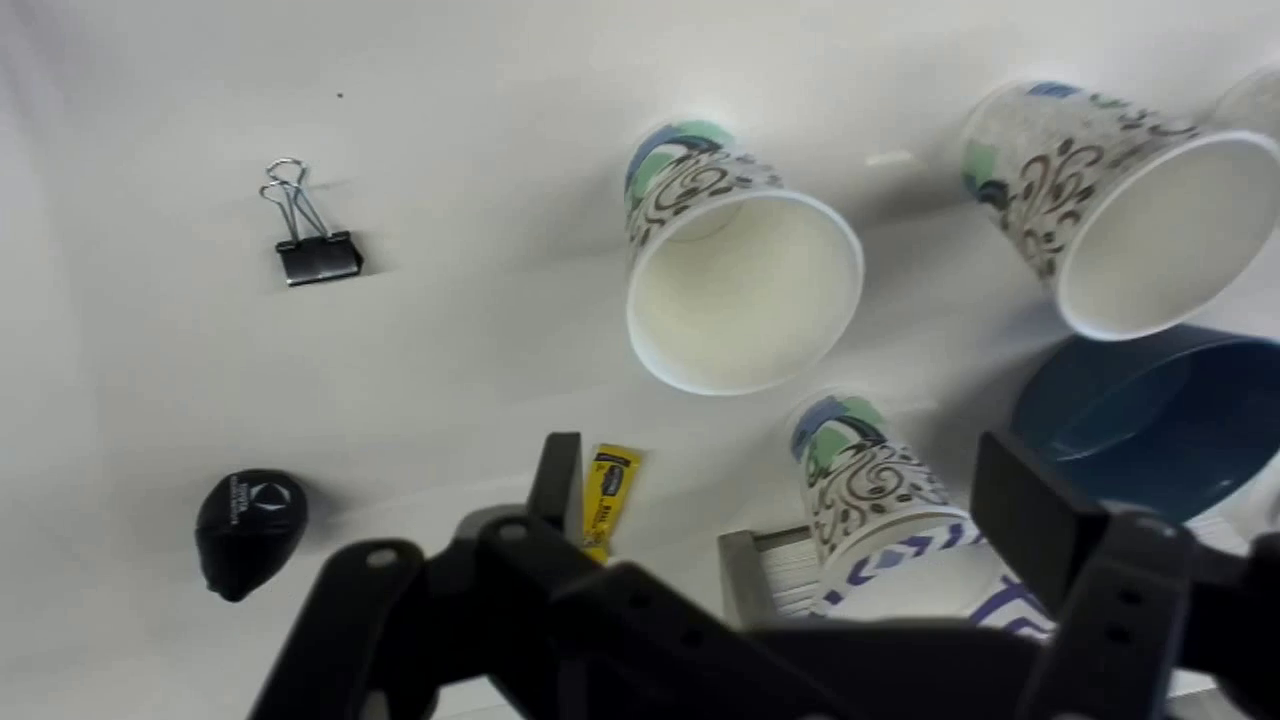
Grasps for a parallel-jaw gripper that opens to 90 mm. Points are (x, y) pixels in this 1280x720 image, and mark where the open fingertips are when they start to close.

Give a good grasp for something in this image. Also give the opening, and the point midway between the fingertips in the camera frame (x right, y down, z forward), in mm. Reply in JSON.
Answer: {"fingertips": [[269, 272], [378, 237]], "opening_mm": 55, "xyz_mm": [-152, -52, 347]}

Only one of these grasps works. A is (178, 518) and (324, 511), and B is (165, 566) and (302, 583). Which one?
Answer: A

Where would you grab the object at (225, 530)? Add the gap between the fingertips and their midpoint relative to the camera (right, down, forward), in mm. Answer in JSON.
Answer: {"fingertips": [[178, 513], [320, 539]], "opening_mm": 74, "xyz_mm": [-223, 92, 417]}

